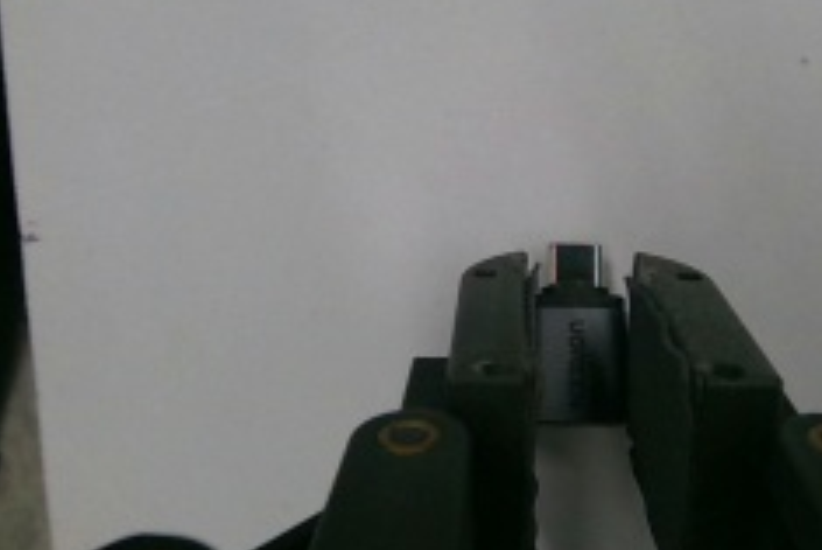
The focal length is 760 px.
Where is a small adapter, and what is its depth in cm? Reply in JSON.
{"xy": [578, 310], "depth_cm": 9.0}
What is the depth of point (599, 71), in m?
0.127
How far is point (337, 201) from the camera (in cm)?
12.3
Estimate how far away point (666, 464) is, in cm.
7.6
